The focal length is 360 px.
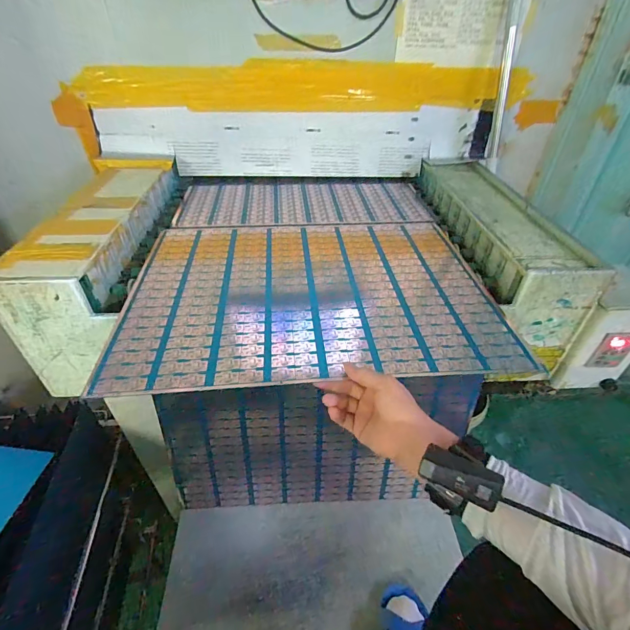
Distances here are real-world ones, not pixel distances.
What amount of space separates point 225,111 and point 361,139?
372 mm

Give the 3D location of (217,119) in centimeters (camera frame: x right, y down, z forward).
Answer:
(-25.8, -51.7, 96.3)

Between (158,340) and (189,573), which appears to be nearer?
(158,340)

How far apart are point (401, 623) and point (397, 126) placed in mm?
1141

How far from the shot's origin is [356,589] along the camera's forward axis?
2.364ft

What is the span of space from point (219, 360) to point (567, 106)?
4.085 ft

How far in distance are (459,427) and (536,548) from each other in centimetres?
42.3

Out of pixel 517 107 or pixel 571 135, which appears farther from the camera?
pixel 571 135

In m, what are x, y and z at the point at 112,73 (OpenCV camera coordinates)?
(-0.493, -0.588, 0.888)

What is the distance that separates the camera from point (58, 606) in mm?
588

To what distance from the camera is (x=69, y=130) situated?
0.96 metres

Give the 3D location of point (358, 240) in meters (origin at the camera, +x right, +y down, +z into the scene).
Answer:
(0.093, -0.159, 0.779)

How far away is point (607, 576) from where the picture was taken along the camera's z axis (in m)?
0.29

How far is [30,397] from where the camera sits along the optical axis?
994 millimetres

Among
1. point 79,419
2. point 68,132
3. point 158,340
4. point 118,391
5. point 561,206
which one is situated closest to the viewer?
point 118,391

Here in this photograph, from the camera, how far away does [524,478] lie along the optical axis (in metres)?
0.36

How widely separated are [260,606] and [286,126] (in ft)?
3.63

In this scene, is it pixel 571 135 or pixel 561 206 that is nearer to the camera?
pixel 571 135

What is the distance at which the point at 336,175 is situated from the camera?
1.07m

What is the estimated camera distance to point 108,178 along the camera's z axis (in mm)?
846

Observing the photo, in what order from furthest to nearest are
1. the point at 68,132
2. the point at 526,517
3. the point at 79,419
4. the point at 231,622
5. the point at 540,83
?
the point at 540,83 > the point at 68,132 > the point at 79,419 > the point at 231,622 > the point at 526,517

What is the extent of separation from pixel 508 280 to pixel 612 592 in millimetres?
484

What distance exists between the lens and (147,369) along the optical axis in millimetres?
484
